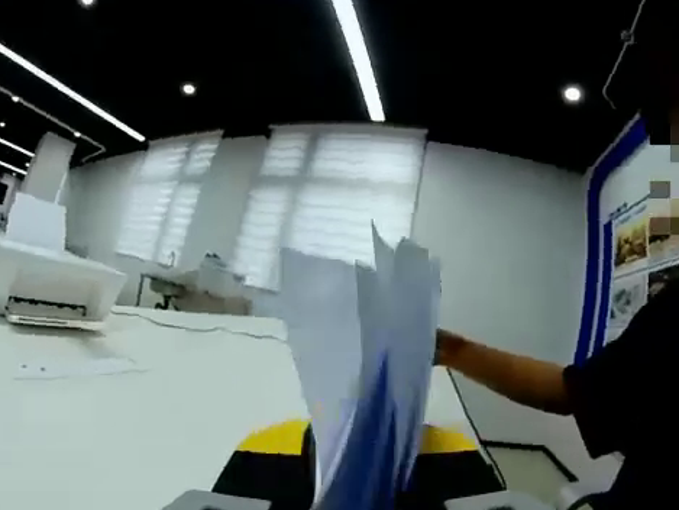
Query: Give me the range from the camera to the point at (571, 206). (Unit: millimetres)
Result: 2133 mm.
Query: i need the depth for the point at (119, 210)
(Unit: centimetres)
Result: 369.8 cm.
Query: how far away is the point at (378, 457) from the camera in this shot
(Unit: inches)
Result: 2.9 in.
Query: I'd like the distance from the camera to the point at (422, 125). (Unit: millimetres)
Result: 2747 mm.
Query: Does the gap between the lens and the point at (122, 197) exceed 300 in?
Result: No.
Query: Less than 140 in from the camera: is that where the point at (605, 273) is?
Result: Yes.
